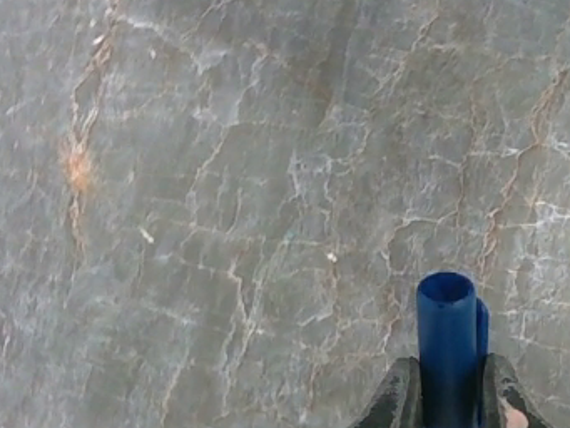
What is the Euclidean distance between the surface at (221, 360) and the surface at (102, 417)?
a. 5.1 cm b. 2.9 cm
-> a. 5.1 cm
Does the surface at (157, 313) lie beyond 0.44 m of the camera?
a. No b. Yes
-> a. No
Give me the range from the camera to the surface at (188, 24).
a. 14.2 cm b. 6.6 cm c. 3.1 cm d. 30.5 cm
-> d. 30.5 cm
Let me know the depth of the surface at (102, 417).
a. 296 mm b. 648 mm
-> a. 296 mm
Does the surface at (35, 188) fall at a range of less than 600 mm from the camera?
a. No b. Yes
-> b. Yes
